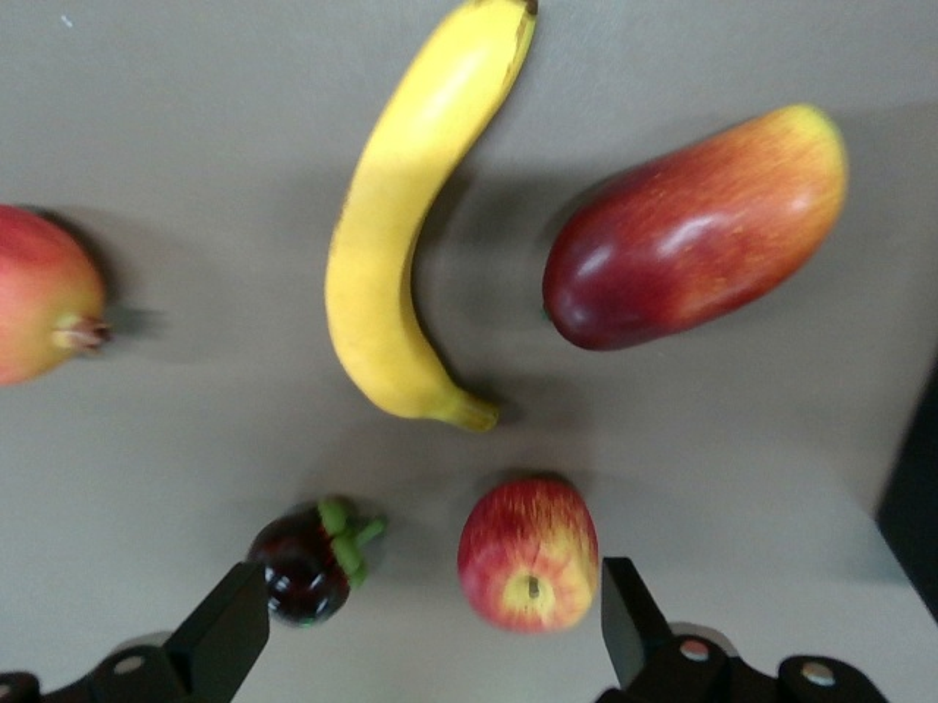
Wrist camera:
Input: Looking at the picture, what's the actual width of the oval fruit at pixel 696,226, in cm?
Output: 6.2 cm
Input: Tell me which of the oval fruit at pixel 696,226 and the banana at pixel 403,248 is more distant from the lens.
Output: the banana
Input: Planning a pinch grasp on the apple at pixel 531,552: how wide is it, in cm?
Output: 6.9 cm
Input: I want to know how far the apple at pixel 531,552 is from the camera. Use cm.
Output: 25.9 cm
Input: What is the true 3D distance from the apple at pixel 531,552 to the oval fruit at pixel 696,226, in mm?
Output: 158 mm
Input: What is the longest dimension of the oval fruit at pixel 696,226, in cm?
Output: 11.6 cm
